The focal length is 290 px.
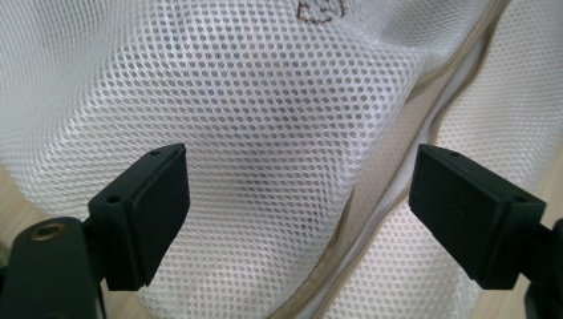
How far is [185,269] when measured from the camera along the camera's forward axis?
150mm

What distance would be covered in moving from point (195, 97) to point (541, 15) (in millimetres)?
246

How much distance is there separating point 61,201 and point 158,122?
0.065 metres

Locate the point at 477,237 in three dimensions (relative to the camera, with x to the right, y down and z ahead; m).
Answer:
(0.051, 0.020, 0.074)

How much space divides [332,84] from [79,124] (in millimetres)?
127

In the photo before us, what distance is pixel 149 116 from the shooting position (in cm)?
14.5

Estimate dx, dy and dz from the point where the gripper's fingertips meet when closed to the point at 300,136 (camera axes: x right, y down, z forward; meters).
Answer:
(0.000, -0.018, 0.036)

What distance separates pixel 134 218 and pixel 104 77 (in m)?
0.101

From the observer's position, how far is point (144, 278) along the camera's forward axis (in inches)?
2.93

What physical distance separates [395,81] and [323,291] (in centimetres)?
11.4

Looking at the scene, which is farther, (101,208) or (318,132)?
(318,132)

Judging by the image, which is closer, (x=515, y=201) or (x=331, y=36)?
(x=515, y=201)

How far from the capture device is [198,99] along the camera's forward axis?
0.142 m

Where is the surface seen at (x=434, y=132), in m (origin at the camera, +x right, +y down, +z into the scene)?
(0.100, -0.017, 0.184)

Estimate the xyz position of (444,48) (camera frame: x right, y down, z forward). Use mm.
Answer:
(111, -74, 192)

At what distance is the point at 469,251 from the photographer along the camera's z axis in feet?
0.253

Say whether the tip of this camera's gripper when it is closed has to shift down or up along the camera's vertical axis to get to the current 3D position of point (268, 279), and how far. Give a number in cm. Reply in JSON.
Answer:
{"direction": "down", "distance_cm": 5.6}

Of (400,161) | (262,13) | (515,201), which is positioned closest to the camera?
(515,201)

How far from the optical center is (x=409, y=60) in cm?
13.9

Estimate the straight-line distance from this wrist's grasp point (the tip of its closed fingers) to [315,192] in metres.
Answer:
0.039

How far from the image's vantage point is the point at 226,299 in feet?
0.477

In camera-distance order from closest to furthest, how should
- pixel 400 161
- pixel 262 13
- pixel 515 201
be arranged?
pixel 515 201 → pixel 262 13 → pixel 400 161

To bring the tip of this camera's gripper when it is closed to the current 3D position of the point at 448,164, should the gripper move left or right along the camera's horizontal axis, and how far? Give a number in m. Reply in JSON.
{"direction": "right", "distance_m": 0.039}

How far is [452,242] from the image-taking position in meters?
0.084

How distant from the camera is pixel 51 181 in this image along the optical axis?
0.147 meters

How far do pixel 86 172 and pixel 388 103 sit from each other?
155 mm

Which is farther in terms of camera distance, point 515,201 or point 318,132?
point 318,132
